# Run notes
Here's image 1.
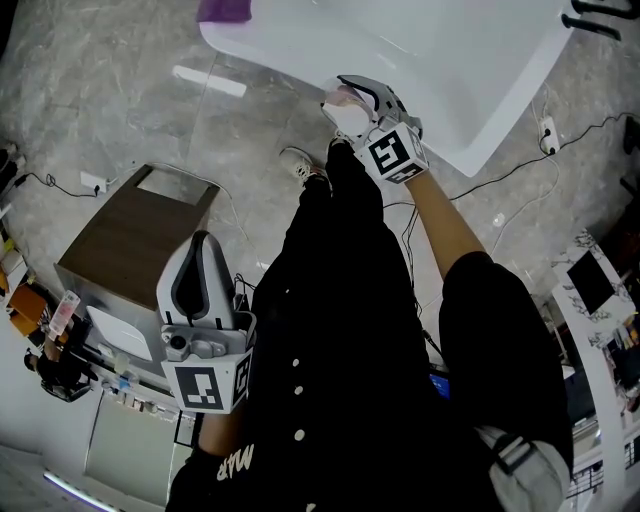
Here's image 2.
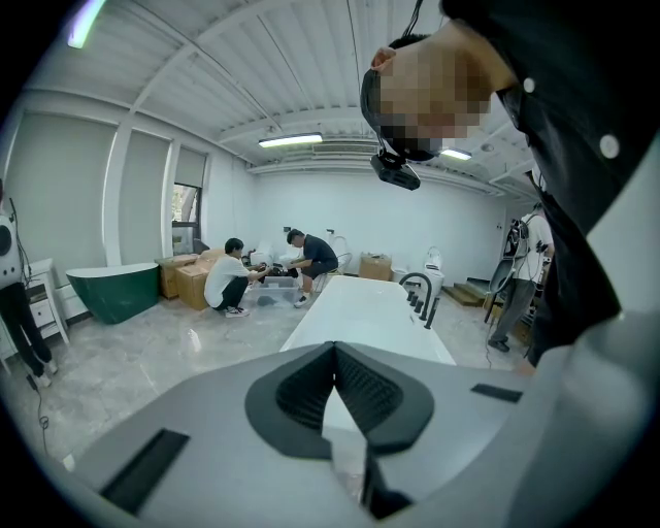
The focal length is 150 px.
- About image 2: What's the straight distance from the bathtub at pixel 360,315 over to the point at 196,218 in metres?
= 3.70
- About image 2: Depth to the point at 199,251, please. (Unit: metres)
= 2.22
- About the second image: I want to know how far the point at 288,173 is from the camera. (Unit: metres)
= 3.56
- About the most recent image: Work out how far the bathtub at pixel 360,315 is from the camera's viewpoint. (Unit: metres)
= 0.98
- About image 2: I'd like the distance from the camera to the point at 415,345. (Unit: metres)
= 0.70
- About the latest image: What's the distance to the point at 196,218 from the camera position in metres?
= 2.63
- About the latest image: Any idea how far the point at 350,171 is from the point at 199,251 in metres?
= 3.48
